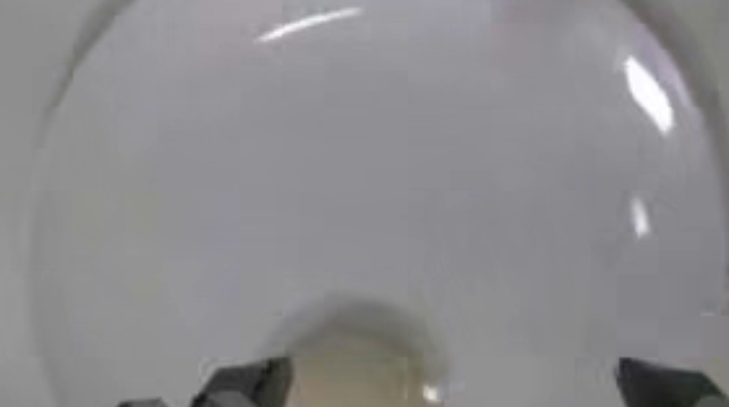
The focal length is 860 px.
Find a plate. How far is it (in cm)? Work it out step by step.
Position in the image: (356, 160)
Edges: (40, 176), (720, 179)
Span in the image = √((720 − 40)² + (179 − 176)²) = 680 px
True span ≈ 30.5 cm
Depth = focal length × true span ÷ span in the image = 860 × 30.5 ÷ 680 = 38.6 cm
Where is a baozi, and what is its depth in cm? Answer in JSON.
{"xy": [356, 374], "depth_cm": 39.8}
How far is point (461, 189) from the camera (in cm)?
40.1
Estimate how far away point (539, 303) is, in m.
0.408
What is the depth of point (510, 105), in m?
0.400
